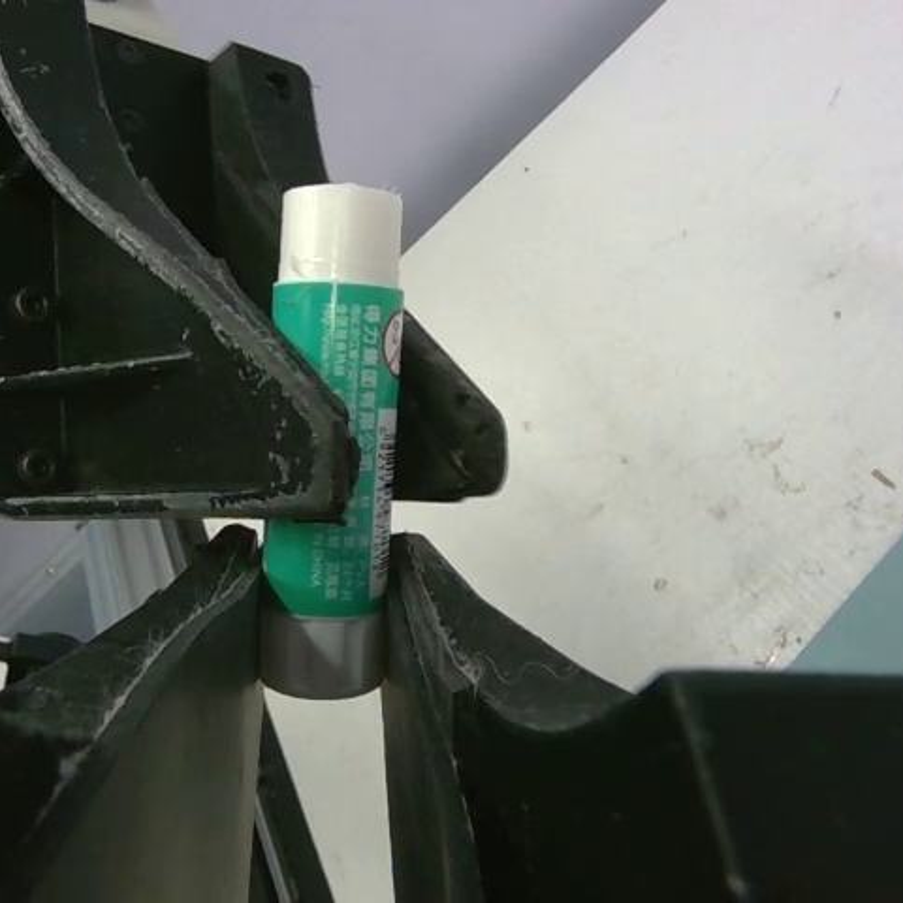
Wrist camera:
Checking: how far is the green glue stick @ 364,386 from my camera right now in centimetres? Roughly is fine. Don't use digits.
eleven centimetres
